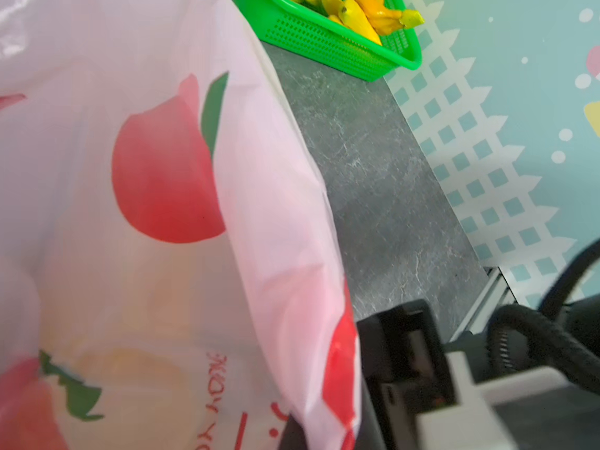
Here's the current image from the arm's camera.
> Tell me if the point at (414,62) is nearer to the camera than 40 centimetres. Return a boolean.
False
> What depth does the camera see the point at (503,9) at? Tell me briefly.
Estimated at 57.2 centimetres.
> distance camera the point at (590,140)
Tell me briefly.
Looks like 53.9 centimetres.
